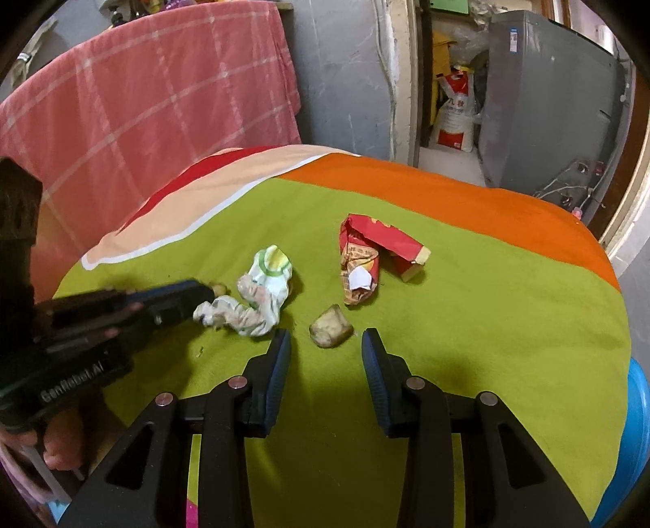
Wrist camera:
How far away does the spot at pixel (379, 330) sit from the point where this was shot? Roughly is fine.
about 5 inches
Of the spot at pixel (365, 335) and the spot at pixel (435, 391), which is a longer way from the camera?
the spot at pixel (365, 335)
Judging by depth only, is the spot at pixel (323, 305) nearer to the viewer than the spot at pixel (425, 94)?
yes
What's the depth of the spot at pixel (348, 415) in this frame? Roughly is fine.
about 4 inches
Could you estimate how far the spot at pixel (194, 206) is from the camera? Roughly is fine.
about 8 inches
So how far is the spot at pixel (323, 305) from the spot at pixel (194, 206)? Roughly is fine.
about 6 inches
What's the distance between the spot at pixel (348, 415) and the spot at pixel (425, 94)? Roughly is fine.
about 55 inches
